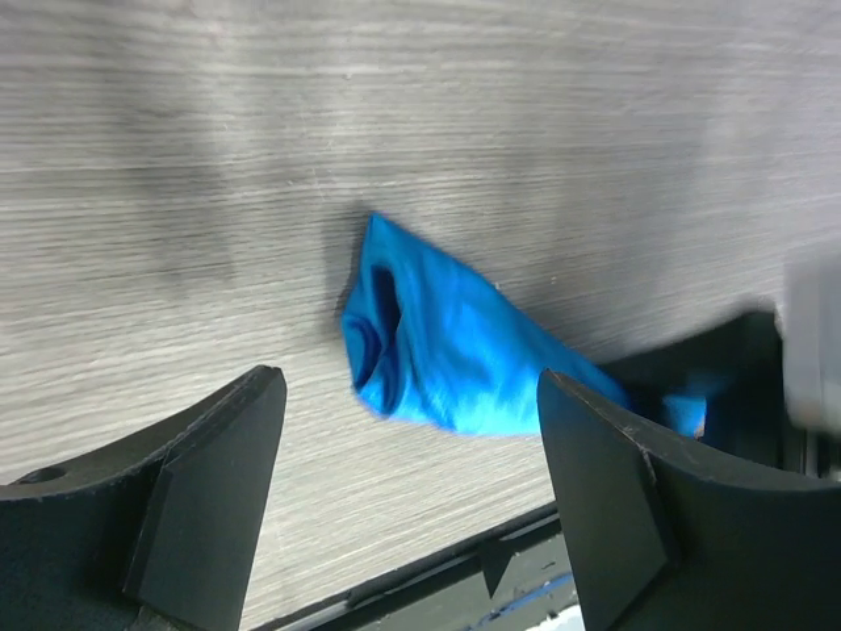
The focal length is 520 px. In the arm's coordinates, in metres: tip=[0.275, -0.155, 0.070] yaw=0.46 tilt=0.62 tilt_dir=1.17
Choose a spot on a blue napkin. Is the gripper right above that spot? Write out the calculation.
Blue napkin: pixel (442, 354)
Where the gripper would land: (332, 298)
Gap right in the image: about 0.031 m
Gap up in the image: about -0.018 m
Image right, in the arm's axes = (cos(yaw), sin(yaw)) = (cos(0.46), sin(0.46)) = (0.896, 0.444)
Image up, in the arm's axes = (-sin(yaw), cos(yaw)) = (-0.444, 0.896)
Move = gap right * image right + gap up * image up = 0.031 * (0.896, 0.444) + (-0.018) * (-0.444, 0.896) = (0.036, -0.002) m
New position = tip + move = (0.275, -0.155) + (0.036, -0.002) = (0.311, -0.157) m
Distance to move = sqrt(0.036^2 + (-0.002)^2) = 0.036 m
Lined up (within 0.02 m)? 0.036 >= 0.02, so no
